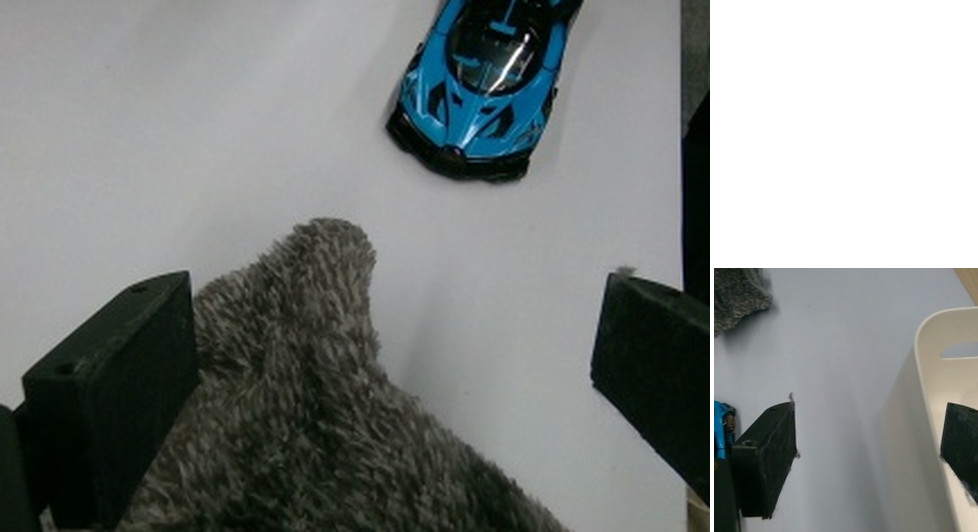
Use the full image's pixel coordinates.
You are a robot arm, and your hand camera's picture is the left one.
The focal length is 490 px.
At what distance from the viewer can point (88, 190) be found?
8.16 inches

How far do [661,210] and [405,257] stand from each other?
123mm

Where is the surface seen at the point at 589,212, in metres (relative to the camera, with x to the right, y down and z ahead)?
(0.105, -0.024, 0.219)

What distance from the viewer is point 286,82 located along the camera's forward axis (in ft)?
0.801

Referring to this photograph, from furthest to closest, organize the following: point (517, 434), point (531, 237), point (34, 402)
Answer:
point (531, 237) > point (517, 434) > point (34, 402)

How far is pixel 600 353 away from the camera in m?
0.095

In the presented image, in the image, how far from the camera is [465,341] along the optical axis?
0.187 metres

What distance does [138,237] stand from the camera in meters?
0.198

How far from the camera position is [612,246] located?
21.2 centimetres

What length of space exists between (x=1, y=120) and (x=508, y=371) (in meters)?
0.247

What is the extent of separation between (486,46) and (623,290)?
17.2 cm

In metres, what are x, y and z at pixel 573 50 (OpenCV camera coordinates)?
(0.121, -0.119, 0.269)

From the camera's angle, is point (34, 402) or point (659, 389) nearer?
point (34, 402)

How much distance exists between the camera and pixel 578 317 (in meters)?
0.196

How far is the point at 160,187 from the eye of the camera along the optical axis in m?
0.210

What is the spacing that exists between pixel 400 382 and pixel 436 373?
14mm

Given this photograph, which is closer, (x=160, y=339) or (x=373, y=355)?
(x=160, y=339)
